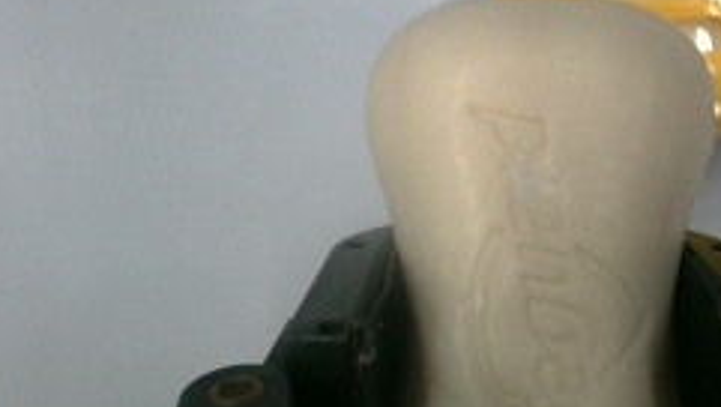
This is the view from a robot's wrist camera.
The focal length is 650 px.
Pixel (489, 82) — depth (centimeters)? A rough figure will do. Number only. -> 7
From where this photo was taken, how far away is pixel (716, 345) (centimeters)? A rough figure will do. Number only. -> 7
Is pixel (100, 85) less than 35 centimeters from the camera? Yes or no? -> yes
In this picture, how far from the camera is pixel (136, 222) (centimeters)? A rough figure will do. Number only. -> 22
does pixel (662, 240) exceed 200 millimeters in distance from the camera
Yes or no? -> no
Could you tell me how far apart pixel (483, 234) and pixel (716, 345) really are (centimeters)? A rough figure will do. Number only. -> 3
